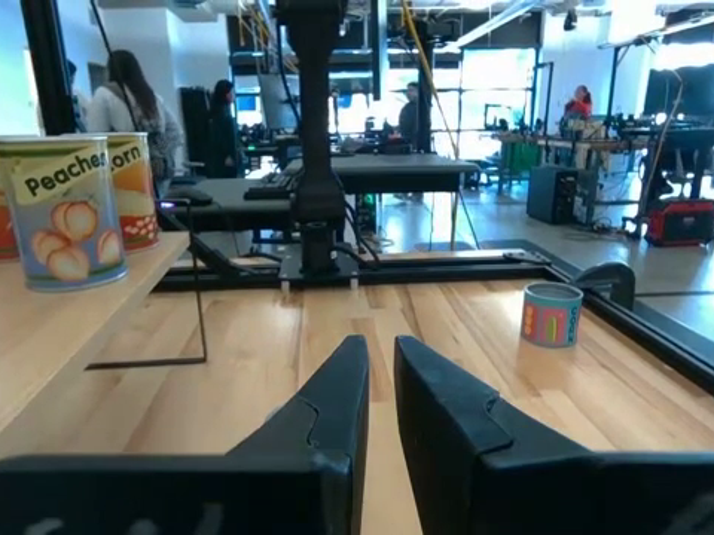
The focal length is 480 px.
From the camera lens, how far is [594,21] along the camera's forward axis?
185.46 inches

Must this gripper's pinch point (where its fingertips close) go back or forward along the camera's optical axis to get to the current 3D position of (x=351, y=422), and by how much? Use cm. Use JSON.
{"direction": "back", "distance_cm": 4.3}

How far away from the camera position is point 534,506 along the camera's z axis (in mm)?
50

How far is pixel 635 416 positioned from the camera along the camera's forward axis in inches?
16.73

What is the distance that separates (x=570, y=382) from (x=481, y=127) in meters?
4.926

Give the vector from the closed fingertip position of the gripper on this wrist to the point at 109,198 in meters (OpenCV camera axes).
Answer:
(-0.177, -0.066, 0.214)

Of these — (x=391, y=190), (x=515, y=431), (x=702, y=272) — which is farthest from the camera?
(x=702, y=272)

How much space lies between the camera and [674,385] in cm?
47.5

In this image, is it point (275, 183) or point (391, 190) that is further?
point (275, 183)

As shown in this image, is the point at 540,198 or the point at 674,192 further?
the point at 540,198

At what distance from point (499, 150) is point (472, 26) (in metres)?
1.287

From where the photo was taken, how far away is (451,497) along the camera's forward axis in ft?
0.243

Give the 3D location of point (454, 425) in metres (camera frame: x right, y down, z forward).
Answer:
(0.014, 0.023, 0.071)

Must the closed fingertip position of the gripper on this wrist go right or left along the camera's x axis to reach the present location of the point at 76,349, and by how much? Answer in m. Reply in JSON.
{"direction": "left", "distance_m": 0.147}

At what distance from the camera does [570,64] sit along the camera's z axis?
4.835 m

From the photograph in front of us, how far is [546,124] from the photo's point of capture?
491.7 cm

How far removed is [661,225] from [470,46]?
2.441 metres

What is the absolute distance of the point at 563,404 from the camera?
445mm

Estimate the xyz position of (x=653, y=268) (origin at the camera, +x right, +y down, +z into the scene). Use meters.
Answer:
(2.245, 0.006, 3.678)

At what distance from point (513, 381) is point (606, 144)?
4614mm

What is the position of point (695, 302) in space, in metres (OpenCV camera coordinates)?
(2.102, 0.218, 3.021)

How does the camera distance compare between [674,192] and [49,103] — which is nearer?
[49,103]

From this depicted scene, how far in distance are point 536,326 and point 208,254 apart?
495 mm

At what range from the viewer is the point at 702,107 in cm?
403.9

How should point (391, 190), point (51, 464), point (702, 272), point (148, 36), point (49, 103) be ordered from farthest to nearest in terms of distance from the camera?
point (148, 36), point (702, 272), point (391, 190), point (49, 103), point (51, 464)

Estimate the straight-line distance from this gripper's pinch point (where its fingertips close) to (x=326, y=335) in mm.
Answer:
492

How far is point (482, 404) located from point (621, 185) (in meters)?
5.326
